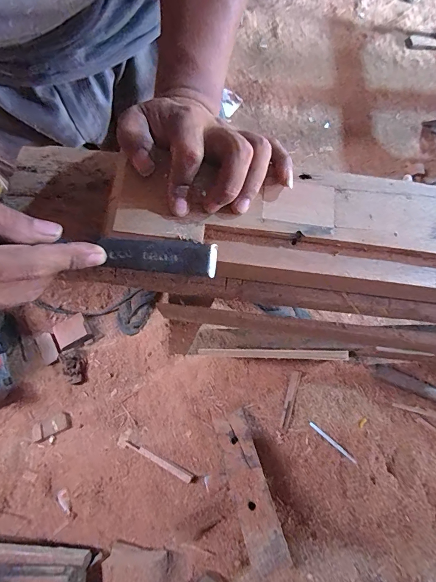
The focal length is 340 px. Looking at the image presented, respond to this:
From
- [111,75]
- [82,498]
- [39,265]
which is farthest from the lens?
[82,498]

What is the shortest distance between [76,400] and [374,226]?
98.9cm

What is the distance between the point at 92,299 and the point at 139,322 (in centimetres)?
21.5

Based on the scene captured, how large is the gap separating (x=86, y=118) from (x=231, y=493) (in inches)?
30.17

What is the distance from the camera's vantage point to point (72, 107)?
44.6 centimetres

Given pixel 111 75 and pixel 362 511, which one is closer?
pixel 111 75

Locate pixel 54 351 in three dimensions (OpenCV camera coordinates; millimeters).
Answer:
(-520, 192, 1073)

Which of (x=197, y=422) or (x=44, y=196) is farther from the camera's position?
(x=197, y=422)

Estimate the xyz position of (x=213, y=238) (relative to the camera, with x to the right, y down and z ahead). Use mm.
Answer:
(-4, -44, 279)

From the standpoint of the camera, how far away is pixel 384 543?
674 millimetres

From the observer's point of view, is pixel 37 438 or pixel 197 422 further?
pixel 37 438

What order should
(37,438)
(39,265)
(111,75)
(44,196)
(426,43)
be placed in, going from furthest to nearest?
1. (426,43)
2. (37,438)
3. (111,75)
4. (44,196)
5. (39,265)

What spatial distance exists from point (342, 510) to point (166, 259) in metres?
0.711

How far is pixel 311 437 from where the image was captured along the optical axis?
75.6cm

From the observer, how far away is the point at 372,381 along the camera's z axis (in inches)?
30.54

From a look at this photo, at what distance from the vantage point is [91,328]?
111.7cm

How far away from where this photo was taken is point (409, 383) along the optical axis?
0.769 m

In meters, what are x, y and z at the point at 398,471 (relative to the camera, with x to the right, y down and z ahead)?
(0.382, 0.380, 0.711)

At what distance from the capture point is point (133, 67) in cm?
43.0

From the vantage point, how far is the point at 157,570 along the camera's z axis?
0.673 metres

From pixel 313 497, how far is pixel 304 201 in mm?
677

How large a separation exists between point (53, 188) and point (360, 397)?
736 millimetres

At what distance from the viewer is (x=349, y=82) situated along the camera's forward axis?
1672mm
